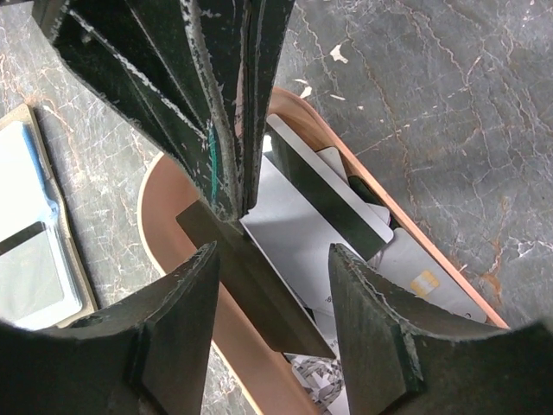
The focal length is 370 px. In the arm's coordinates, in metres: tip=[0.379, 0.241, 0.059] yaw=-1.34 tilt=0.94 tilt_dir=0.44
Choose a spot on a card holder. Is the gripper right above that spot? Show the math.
Card holder: pixel (23, 281)
Going straight down, the gripper lands at: (295, 244)
Offset right in the image ≈ -0.182 m
Offset up in the image ≈ -0.028 m
Image right, in the arm's axes = (cos(yaw), sin(yaw)) = (cos(-1.34), sin(-1.34)) = (0.229, -0.973)
Image up, in the arm's axes = (-sin(yaw), cos(yaw)) = (0.973, 0.229)
Move = offset right · image right + offset up · image up = -0.182 · (0.229, -0.973) + (-0.028) · (0.973, 0.229) = (-0.069, 0.171) m
Target = tip + move = (0.379, 0.241) + (-0.069, 0.171) = (0.310, 0.412) m
Length of the move = √((-0.069)² + 0.171²) = 0.184 m
Lined up (within 0.02 m)? 0.184 ≥ 0.02, so no
